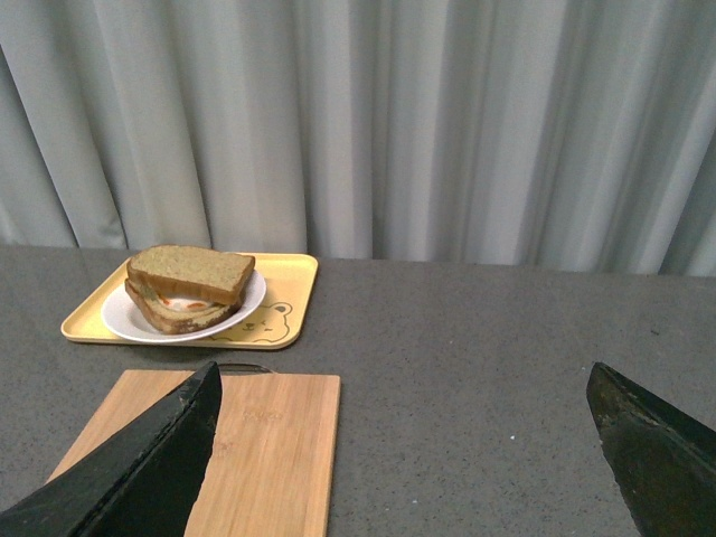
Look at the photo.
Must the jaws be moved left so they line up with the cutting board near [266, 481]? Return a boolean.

True

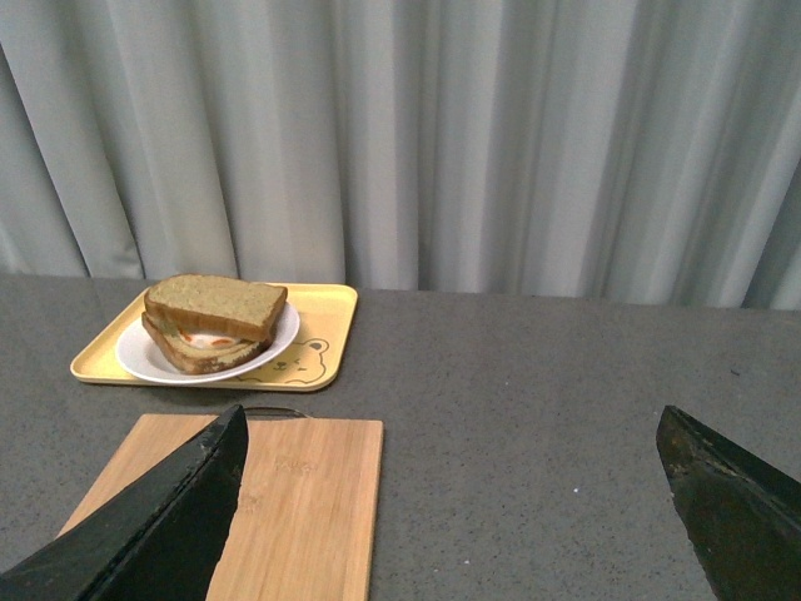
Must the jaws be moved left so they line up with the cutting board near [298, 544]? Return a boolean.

True

